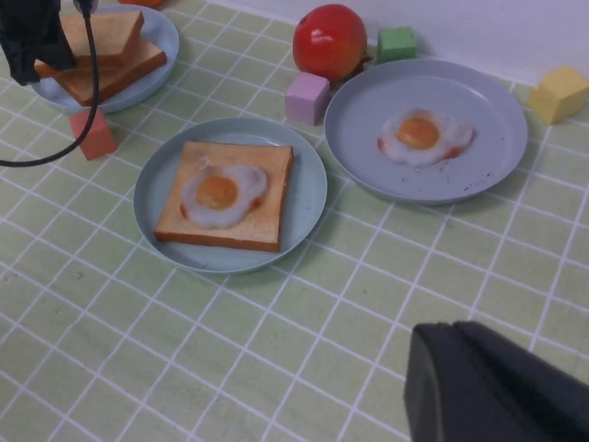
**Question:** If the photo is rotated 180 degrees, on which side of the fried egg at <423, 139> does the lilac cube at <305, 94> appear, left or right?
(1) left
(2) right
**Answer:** 2

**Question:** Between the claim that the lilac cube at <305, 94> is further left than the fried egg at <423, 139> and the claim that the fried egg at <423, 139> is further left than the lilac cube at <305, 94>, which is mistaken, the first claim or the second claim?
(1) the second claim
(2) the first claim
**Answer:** 1

